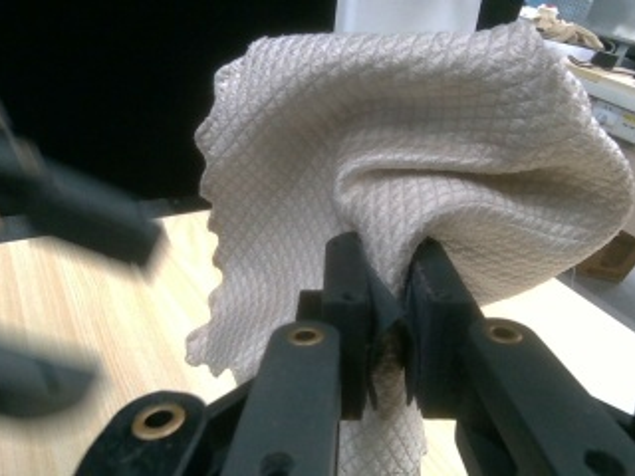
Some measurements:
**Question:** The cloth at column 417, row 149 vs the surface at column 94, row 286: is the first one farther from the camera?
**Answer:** no

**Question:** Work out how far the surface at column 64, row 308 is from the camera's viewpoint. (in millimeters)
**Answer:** 330 millimeters

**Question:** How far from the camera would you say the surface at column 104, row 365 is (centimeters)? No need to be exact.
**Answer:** 29 centimeters

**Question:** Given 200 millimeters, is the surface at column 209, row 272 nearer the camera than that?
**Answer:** no

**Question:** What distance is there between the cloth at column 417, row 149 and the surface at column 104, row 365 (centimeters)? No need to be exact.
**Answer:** 28 centimeters

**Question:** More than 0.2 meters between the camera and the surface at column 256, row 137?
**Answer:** no

